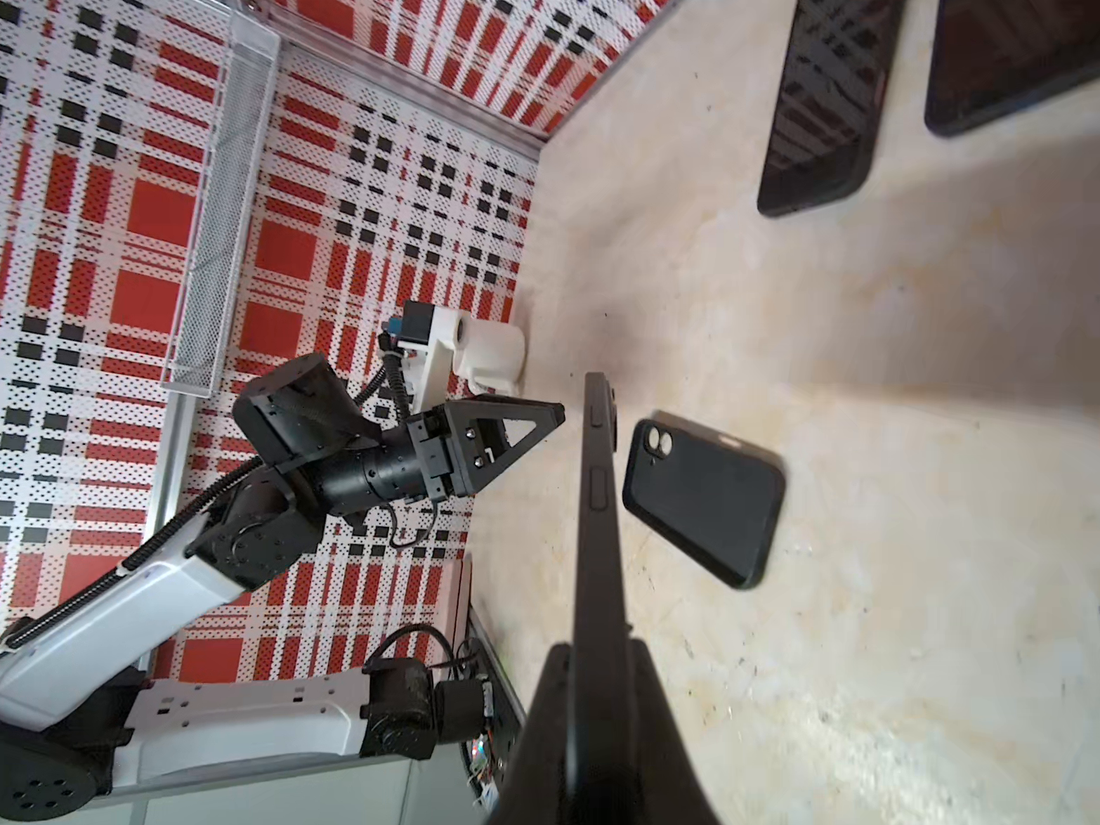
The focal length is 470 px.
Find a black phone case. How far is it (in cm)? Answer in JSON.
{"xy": [708, 493], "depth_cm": 32.0}
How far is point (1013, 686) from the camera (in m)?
0.172
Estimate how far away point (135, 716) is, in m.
0.410
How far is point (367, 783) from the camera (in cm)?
85.3
